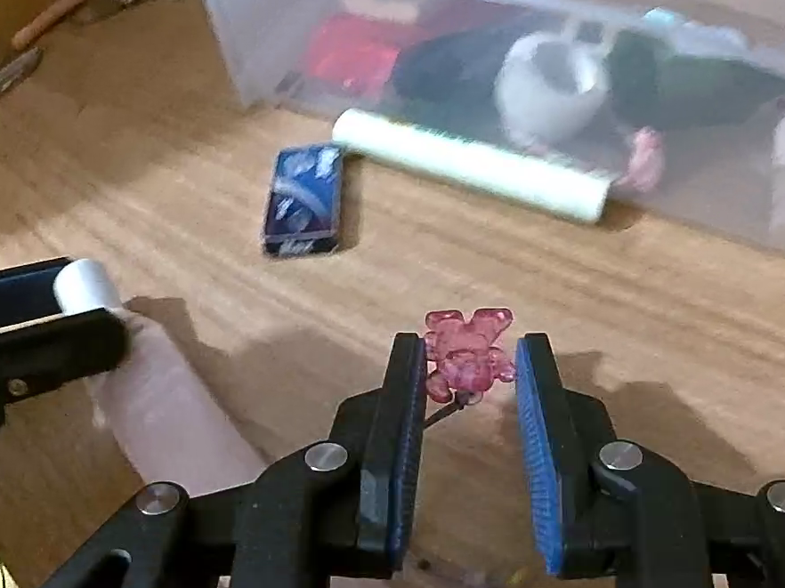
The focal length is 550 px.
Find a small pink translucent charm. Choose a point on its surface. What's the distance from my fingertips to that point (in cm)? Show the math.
Where the fingertips would meet: at (468, 369), depth ≈ 12.9 cm
Small pink translucent charm: at (465, 343), depth ≈ 13.0 cm
Forward = object depth − fingertip depth = 13.0 − 12.9 = 0.1 cm
Right of the fingertips ≈ -0.1 cm
Down from the fingertips ≈ -0.6 cm
Total distance = √(forward² + right² + down²) = √(0.1² + (-0.1)² + (-0.6)²) = 0.6 cm
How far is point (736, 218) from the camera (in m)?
0.174
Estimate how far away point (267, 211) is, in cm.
18.9
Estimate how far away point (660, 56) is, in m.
0.144
